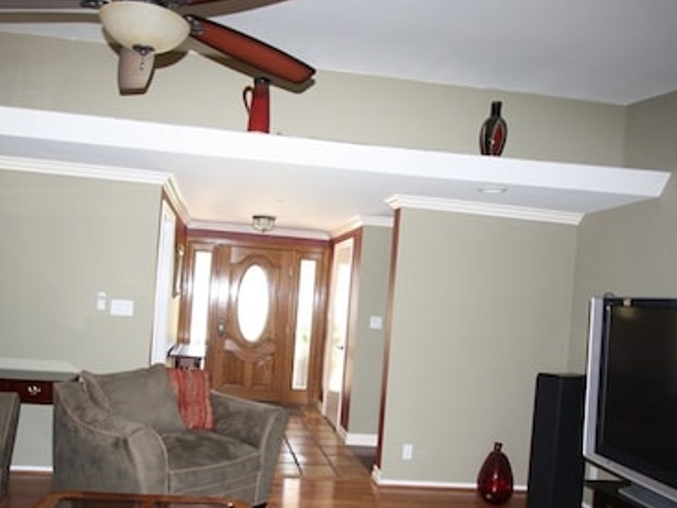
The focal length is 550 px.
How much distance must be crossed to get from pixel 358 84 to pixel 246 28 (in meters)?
1.02

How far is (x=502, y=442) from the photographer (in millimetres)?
4365

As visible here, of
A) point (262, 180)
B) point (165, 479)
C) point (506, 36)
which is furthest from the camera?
point (262, 180)

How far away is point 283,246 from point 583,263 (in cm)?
375

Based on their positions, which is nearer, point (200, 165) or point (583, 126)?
point (200, 165)

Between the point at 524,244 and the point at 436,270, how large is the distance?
73 cm

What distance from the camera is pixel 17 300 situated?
3654 millimetres

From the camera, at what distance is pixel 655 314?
9.52ft

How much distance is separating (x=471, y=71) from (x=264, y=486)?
2.94 meters

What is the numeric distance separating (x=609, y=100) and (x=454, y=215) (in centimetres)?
128

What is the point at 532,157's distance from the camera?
419cm

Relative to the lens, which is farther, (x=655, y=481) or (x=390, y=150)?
(x=390, y=150)

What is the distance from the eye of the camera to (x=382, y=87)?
3.99 metres

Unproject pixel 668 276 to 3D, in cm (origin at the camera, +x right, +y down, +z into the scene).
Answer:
(200, 15, 366)

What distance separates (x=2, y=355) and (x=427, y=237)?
320 centimetres

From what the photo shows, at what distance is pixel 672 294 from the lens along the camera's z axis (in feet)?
11.8

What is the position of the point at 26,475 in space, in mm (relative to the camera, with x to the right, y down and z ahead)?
(-2181, 1545, 3552)

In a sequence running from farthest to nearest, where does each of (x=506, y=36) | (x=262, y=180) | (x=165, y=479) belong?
(x=262, y=180)
(x=506, y=36)
(x=165, y=479)

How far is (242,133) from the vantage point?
331 cm

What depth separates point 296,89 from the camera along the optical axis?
3809 millimetres

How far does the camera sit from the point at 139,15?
1593 millimetres

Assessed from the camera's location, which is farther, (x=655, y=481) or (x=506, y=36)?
(x=506, y=36)

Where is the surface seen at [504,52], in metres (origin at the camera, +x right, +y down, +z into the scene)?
(0.94, -1.16, 3.46)
